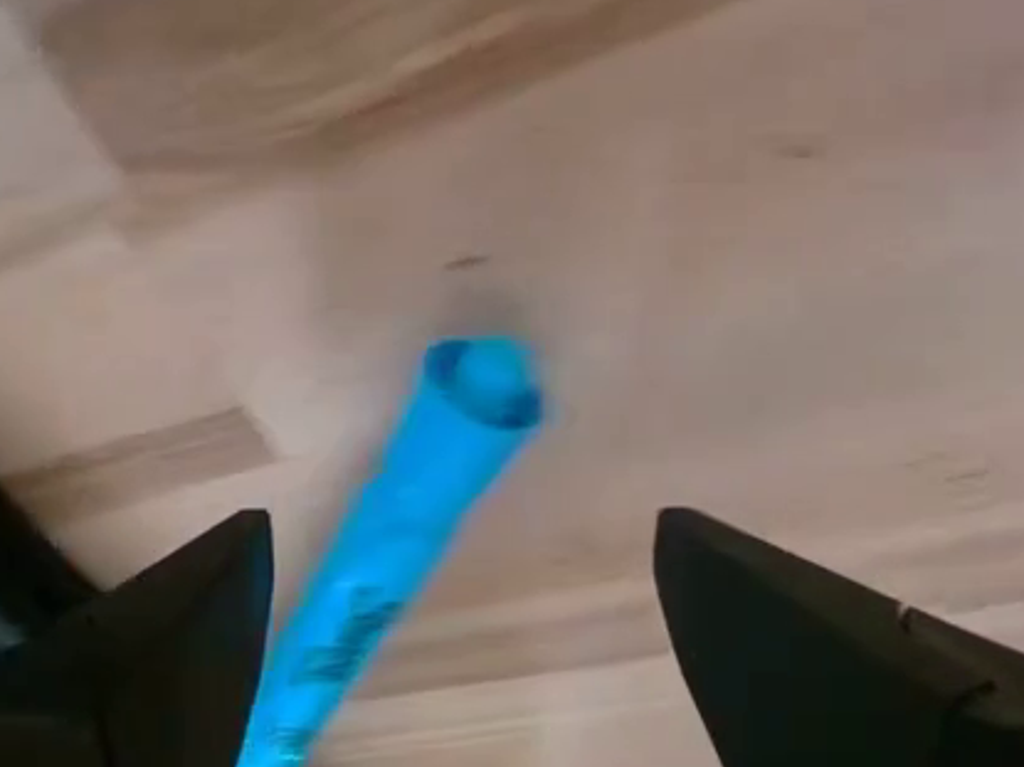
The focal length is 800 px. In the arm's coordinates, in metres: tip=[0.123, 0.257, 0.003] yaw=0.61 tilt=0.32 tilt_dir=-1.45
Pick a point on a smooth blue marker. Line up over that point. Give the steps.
Smooth blue marker: pixel (403, 516)
Going straight down, the gripper lands at: (475, 523)
Gap right in the picture ≈ -0.010 m
Gap up in the picture ≈ 0.001 m
Picture right, in the arm's axes = (cos(yaw), sin(yaw)) = (cos(0.61), sin(0.61)) = (0.820, 0.573)
Picture up, in the arm's axes = (-sin(yaw), cos(yaw)) = (-0.573, 0.820)
Move = gap right · picture right + gap up · picture up = -0.010 · (0.820, 0.573) + 0.001 · (-0.573, 0.820) = (-0.009, -0.005) m
New position = tip + move = (0.123, 0.257) + (-0.009, -0.005) = (0.114, 0.252) m
Distance to move = √((-0.009)² + (-0.005)²) = 0.010 m
Lined up before moving (within 0.02 m)? 0.010 < 0.02, so yes
